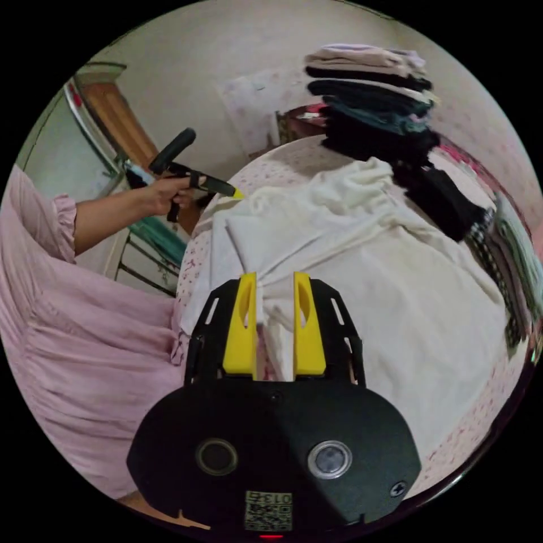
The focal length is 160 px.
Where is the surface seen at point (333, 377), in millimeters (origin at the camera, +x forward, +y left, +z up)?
(55, -26, -42)

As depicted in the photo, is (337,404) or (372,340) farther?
(372,340)

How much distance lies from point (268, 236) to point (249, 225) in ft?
0.226

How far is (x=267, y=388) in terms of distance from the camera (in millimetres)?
48

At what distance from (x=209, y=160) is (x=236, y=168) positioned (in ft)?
1.276

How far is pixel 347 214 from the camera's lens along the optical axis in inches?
14.29

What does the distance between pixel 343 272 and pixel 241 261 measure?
0.219 meters

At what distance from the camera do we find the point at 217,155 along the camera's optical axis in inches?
65.16

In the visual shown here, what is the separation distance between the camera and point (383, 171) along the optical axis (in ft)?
0.971

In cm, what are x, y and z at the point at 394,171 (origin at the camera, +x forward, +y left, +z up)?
(35.4, -39.8, 33.7)

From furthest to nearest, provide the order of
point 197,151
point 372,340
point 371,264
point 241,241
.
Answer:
point 197,151 → point 241,241 → point 371,264 → point 372,340

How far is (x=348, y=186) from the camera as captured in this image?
1.119ft

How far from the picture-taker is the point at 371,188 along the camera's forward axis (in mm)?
309

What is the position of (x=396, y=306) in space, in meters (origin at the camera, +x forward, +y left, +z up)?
(0.239, -0.233, -0.056)

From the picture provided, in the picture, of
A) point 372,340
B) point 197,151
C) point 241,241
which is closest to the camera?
point 372,340

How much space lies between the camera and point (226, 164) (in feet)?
5.864

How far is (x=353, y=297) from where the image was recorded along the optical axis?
267mm

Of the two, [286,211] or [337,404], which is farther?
[286,211]

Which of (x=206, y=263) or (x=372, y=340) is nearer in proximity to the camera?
(x=372, y=340)

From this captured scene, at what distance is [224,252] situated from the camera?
1.241 ft

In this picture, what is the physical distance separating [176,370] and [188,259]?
28.5 centimetres

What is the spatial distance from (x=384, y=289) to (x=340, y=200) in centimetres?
24.7

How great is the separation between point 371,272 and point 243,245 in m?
0.289
